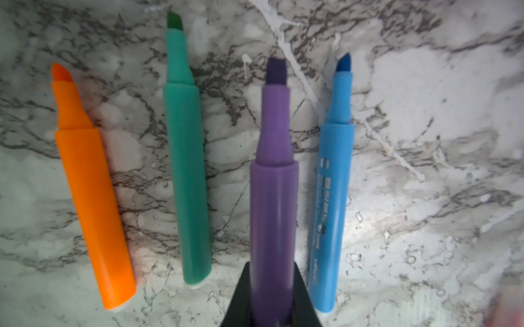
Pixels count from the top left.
If you measured from the camera, would the purple pen seen at column 271, row 290 or the blue pen seen at column 337, row 130 be closer?
(A) the blue pen
(B) the purple pen
Answer:
(B)
Quick one: depth of the green pen seen at column 181, row 91?
(A) 1.6 inches
(B) 11.0 inches
(C) 3.0 inches
(D) 5.8 inches
Answer:
(C)
Report the longest visible dimension of the blue pen seen at column 337, row 130.
(A) 4.7 inches
(B) 2.2 inches
Answer:
(A)
